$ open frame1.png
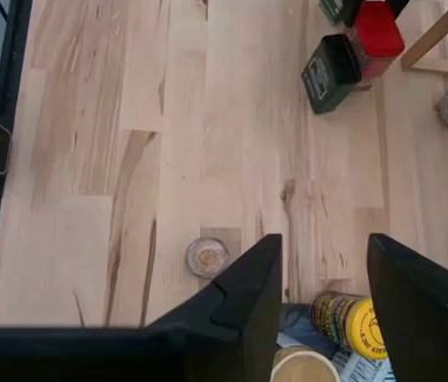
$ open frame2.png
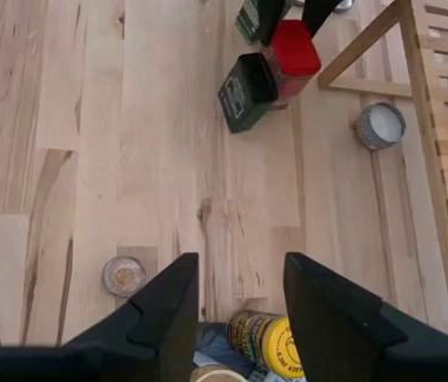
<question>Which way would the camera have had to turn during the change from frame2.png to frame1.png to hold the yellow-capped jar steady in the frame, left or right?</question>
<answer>right</answer>
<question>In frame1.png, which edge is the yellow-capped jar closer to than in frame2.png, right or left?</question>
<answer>right</answer>
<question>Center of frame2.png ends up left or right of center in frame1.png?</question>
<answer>right</answer>
